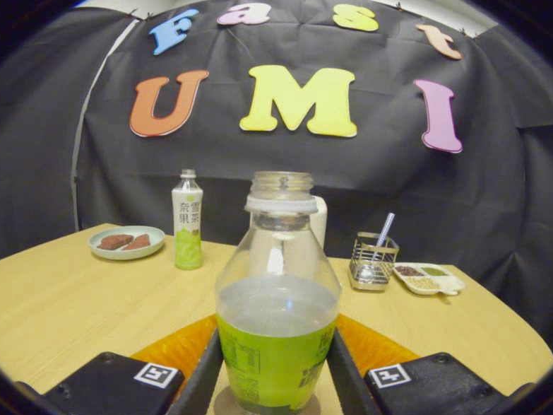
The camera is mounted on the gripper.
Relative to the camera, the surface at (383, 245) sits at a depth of 0.440 m.
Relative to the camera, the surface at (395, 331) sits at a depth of 0.251 m.
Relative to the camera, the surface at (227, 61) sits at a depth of 0.629 m.
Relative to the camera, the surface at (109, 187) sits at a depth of 0.690 m.
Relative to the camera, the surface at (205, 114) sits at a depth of 0.642 m.
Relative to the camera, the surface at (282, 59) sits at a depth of 0.613 m.
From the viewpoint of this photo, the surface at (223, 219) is 0.653 m away.
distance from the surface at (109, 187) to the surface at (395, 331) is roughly 0.973 m
